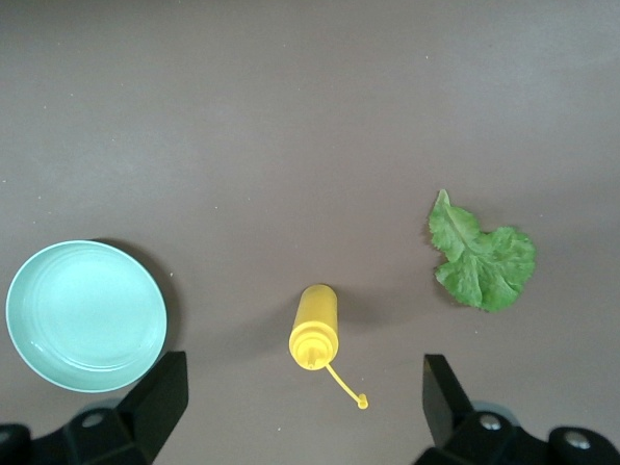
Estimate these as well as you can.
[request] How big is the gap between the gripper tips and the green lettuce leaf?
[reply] 403 mm
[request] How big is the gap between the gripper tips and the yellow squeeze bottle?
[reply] 217 mm
